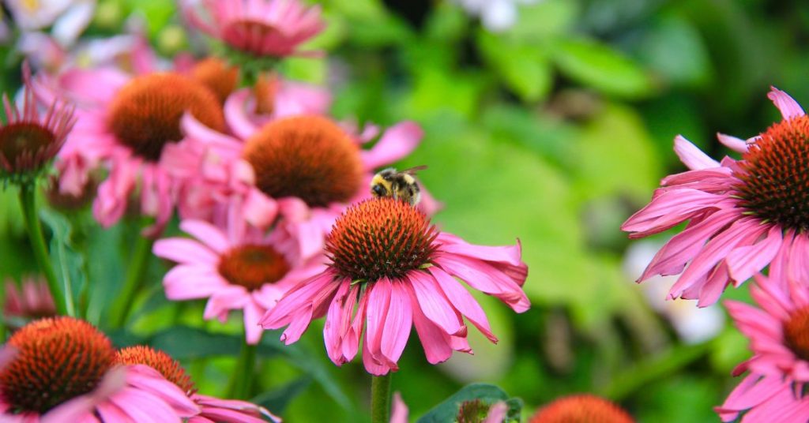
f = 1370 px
depth to the pink coneflower at (399, 288) (centimeters):
39.5
the spot at (182, 158) depth from viewpoint (centimeters):
47.8
measured distance the green leaf at (65, 256) to the flower stem at (40, 246) (centimeters):
3.9
extra depth of the green leaf at (65, 256) over the spot at (334, 303) (centimeters):
8.7
distance between the spot at (182, 158) and the pink coneflower at (399, 288) (centimeters):
11.9
